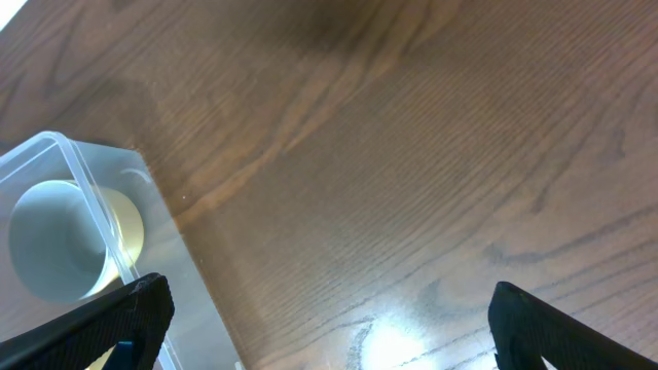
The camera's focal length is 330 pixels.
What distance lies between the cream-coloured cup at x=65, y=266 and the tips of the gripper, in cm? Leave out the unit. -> 38.3
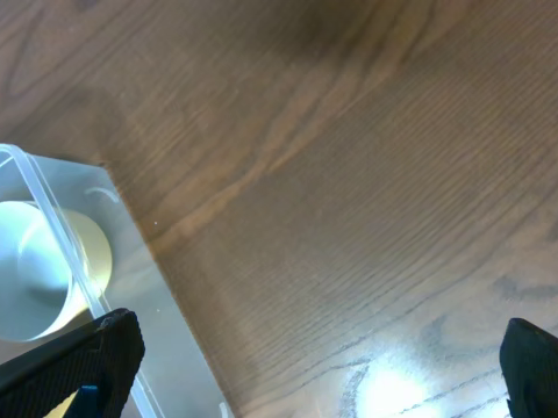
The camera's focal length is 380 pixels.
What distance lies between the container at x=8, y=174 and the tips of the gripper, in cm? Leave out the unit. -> 32.7
